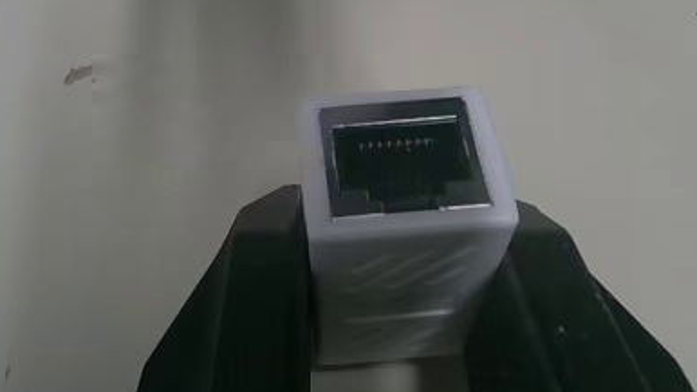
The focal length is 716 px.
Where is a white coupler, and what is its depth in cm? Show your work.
Position in the image: (405, 185)
Edge pixels: (308, 234), (515, 214)
Apparent size = √((515 - 308)² + (234 - 214)²) = 208 px
True size ≈ 2.1 cm
Depth = focal length × true size / apparent size = 716 × 2.1 / 208 = 7.2 cm
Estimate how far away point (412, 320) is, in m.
0.08
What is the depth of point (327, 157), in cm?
7.7
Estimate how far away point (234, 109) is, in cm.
11.7
